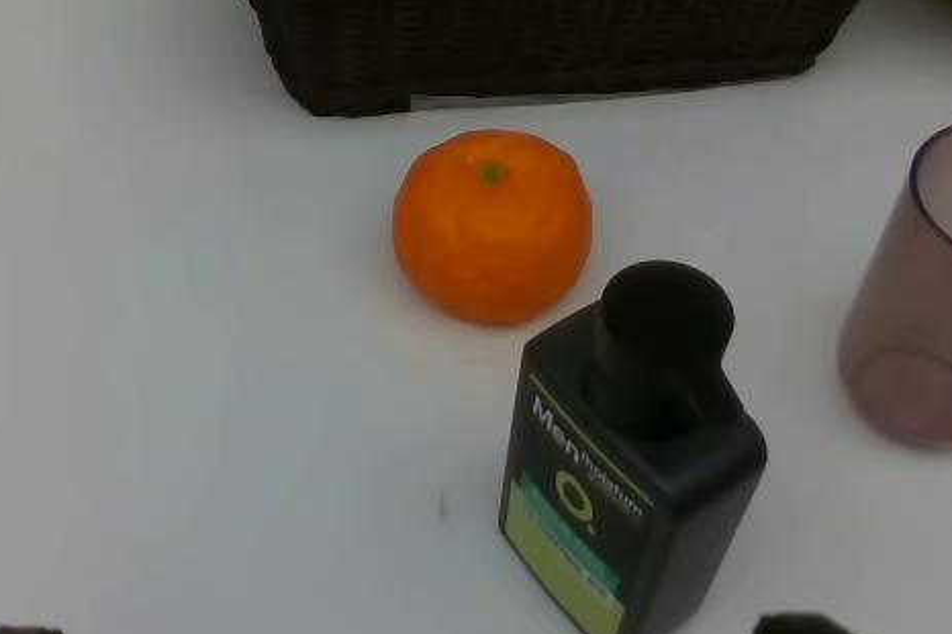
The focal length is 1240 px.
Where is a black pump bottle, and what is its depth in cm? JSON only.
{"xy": [636, 455], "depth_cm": 31.6}
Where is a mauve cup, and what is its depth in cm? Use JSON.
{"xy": [926, 350], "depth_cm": 39.3}
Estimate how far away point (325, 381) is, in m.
0.45
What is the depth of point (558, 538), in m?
0.37
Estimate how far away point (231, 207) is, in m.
0.50
